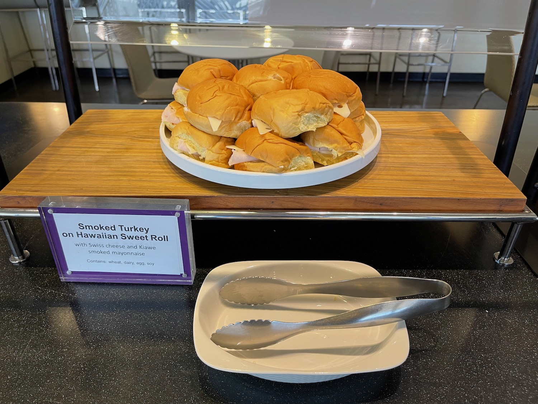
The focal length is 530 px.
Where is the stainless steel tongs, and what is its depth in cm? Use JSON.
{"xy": [343, 320], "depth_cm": 53.4}
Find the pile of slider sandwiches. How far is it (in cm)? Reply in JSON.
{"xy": [265, 114], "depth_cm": 59.8}
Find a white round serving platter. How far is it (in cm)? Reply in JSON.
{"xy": [283, 176], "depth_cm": 60.1}
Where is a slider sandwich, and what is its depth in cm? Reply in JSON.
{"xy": [269, 153], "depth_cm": 58.9}
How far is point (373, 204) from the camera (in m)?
0.628
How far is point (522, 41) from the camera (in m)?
0.647
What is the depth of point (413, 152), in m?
0.712
